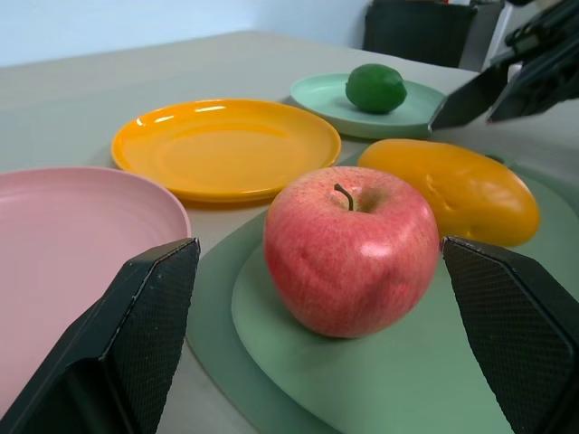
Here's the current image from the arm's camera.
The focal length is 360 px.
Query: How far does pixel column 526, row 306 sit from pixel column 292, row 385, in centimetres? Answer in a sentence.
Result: The estimated distance from pixel column 526, row 306 to pixel column 292, row 385 is 10 cm.
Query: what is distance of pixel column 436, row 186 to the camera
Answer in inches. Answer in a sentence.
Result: Along the camera's viewing axis, pixel column 436, row 186 is 8 in out.
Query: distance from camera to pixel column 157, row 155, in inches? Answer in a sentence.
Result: The camera is separated from pixel column 157, row 155 by 12 in.
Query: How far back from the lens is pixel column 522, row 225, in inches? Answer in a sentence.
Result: The estimated depth of pixel column 522, row 225 from the camera is 8 in.
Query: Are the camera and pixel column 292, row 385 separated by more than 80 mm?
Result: yep
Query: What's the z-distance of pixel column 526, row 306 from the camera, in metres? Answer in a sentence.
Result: Looking through the camera, pixel column 526, row 306 is about 0.07 m away.
